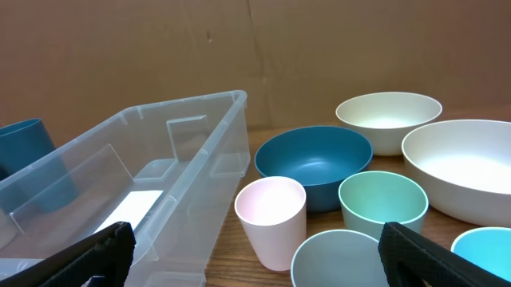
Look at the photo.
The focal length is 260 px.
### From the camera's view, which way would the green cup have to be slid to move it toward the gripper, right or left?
Left.

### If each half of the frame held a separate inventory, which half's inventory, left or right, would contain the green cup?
Right.

